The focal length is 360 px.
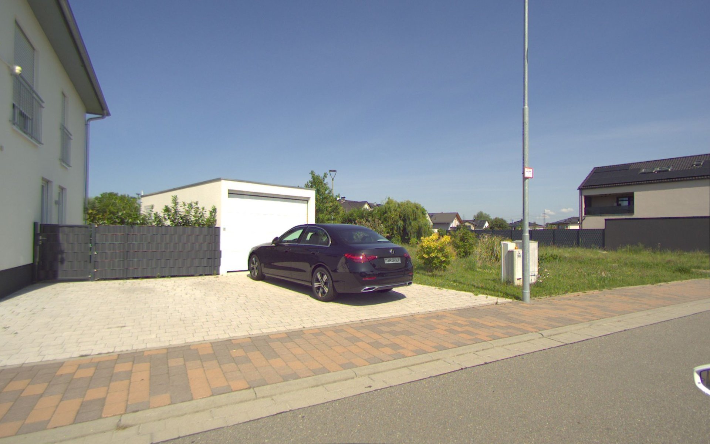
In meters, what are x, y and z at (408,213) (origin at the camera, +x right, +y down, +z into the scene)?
(7.08, -1.51, 50.54)

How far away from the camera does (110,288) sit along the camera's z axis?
7415 millimetres

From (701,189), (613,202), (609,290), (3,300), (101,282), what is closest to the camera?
(3,300)

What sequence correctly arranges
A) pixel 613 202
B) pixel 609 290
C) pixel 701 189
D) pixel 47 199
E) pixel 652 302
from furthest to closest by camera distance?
1. pixel 613 202
2. pixel 701 189
3. pixel 47 199
4. pixel 609 290
5. pixel 652 302

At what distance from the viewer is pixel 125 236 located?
879 centimetres

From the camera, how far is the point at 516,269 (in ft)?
29.7

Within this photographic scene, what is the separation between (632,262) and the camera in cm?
1501

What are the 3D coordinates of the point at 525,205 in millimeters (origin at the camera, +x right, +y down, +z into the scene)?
(3400, -374, 7392)

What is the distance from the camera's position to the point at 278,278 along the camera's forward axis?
909 centimetres

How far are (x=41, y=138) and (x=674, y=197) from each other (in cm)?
4618

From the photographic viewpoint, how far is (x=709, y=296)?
806cm

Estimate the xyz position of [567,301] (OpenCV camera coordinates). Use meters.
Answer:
(4.05, 1.42, 7.01)

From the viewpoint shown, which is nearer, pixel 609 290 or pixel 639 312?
pixel 639 312

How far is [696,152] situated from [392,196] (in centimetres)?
3422

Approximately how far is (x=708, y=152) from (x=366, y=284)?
153ft

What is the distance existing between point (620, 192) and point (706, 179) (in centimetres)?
791

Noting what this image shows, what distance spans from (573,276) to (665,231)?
107 ft

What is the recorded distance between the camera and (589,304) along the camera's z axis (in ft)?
22.5

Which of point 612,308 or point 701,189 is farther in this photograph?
point 701,189

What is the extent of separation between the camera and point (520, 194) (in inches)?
289

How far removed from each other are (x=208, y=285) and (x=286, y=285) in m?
1.70

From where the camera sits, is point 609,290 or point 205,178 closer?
point 609,290

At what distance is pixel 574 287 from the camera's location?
8.63 metres
